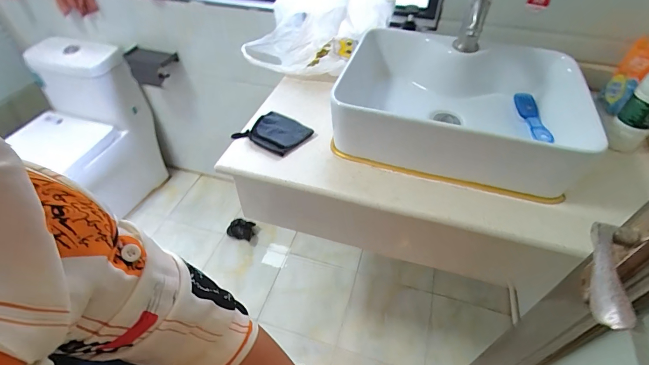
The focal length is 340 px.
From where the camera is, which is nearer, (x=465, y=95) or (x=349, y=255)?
(x=465, y=95)

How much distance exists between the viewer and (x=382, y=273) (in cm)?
131.9

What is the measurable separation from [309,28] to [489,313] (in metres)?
1.067

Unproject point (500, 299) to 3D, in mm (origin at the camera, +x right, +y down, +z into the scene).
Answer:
(620, 414, 1185)

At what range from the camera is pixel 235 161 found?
691mm

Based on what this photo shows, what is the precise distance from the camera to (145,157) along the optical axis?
1.376m

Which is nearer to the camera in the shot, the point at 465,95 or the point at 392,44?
the point at 392,44

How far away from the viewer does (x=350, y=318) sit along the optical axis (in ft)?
3.930

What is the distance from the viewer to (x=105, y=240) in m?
0.222

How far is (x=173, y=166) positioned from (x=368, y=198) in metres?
1.203

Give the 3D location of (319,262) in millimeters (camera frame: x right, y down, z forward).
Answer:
(-20, 317, 1338)

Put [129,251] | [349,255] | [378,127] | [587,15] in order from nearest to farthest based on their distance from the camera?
1. [129,251]
2. [378,127]
3. [587,15]
4. [349,255]

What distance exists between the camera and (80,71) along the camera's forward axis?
1.061 metres

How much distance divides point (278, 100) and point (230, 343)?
625mm

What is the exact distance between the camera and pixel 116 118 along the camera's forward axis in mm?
1194

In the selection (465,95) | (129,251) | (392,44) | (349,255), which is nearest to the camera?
(129,251)

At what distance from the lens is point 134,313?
240mm

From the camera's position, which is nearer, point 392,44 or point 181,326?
point 181,326

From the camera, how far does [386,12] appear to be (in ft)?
2.968

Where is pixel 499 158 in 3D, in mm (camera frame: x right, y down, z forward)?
(314, -42, 603)

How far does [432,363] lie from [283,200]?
823 millimetres

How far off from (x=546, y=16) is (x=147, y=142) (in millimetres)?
1449

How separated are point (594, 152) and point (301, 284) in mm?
1000
